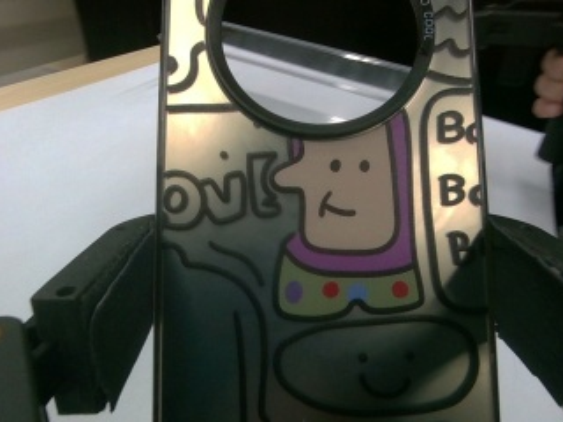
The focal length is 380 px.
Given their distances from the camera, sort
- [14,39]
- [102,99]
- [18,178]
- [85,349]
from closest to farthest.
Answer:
1. [85,349]
2. [18,178]
3. [102,99]
4. [14,39]

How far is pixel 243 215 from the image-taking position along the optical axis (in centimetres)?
7.9

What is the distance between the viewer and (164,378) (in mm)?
77

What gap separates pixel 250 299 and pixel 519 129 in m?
0.528

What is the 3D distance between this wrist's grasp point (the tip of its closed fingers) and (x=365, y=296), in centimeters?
3.7

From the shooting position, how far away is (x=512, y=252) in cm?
7.6

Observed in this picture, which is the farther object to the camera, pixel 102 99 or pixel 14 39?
pixel 14 39

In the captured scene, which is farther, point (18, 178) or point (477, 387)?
point (18, 178)

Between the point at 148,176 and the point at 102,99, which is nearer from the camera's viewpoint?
the point at 148,176

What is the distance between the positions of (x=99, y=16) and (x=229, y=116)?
1434mm

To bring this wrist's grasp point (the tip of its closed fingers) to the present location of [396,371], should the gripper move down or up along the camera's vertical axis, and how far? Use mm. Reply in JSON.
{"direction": "down", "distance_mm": 25}

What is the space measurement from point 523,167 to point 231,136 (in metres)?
0.419

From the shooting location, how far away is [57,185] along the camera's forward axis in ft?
0.959

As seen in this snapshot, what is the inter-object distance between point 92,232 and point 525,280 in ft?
0.834

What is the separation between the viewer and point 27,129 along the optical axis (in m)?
0.351

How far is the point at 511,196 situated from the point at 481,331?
0.330 meters

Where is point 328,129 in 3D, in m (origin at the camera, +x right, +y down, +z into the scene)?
(0.010, -0.017, 0.081)

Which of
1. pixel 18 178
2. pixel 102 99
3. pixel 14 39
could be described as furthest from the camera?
pixel 14 39

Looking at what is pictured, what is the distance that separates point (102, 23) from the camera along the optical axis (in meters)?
1.257

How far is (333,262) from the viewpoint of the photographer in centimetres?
7.9

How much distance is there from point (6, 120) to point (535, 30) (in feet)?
1.449

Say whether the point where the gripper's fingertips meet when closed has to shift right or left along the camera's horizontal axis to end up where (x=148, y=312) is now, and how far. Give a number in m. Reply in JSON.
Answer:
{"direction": "left", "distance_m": 0.039}

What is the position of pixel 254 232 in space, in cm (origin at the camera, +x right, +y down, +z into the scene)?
(-0.6, 0.5, 7.9)

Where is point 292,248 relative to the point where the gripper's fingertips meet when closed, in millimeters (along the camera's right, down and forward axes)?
(-7, 0, -35)

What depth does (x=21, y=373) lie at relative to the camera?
0.051 meters

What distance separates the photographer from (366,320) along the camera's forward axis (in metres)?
0.078

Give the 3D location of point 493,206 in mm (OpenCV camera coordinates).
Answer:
(189, -4, 338)
